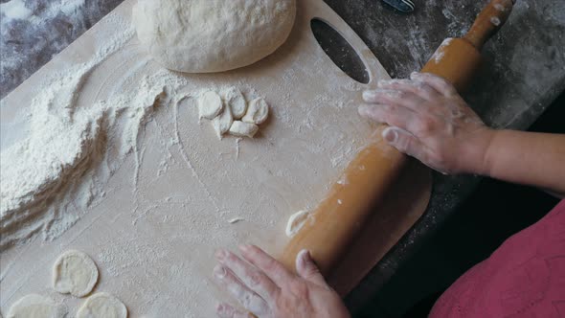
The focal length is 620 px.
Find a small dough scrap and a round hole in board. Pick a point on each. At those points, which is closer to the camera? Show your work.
Small dough scrap: pixel (74, 274), depth ≈ 69.5 cm
Round hole in board: pixel (339, 51), depth ≈ 81.9 cm
Comparison: 69.5 < 81.9
Answer: small dough scrap
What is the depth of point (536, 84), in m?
0.851
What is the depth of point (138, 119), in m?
0.730
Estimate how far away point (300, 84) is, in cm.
78.2
